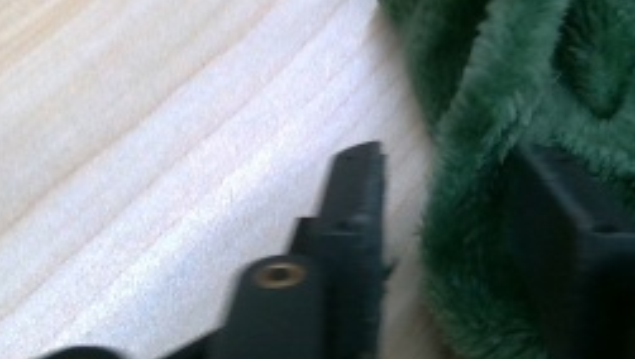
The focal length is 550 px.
- Please tell me the depth of the towel at 628,104 as seen from the camera. In centimeters, please.
- approximately 11.3 centimetres
- What's the depth of point 94,59 in this frame? In centimeters, please.
- approximately 14.4 centimetres
- how much further back is point 51,150 compared to point 598,99
In centimeters, please.
- approximately 3.0 centimetres
- For the log: distance between point 226,213 and the towel at 628,104? In centimeters, please.
- approximately 9.5 centimetres
- Is point 274,312 farther from the camera than point 226,213?
- no
- is point 441,261 closer than 30 centimetres to the camera
- yes
- What distance separates point 375,190 from the camera? In centimeters, please.
- approximately 9.0 centimetres
